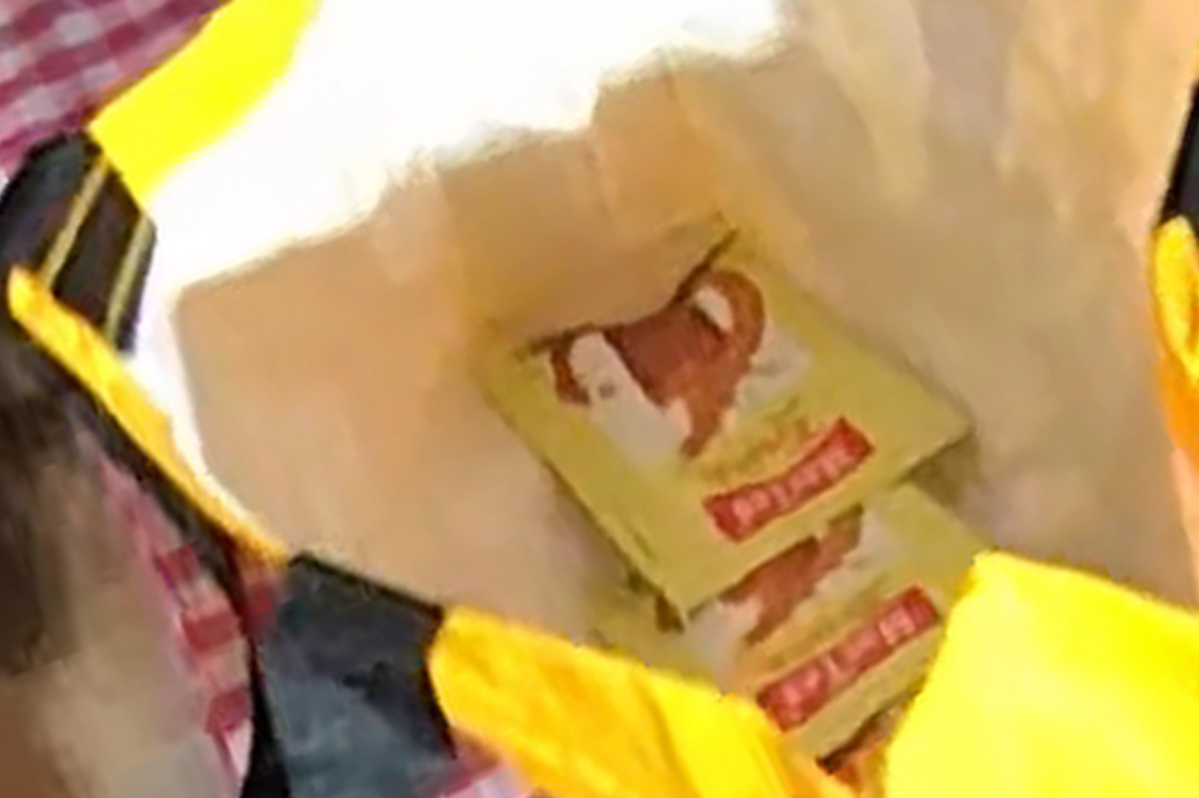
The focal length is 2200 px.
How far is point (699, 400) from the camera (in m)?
0.606
